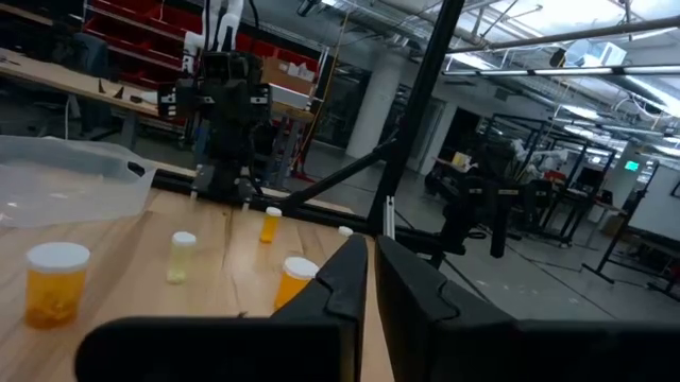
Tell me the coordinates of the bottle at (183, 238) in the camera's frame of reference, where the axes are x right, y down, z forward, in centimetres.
-19.3, 5.3, 41.6
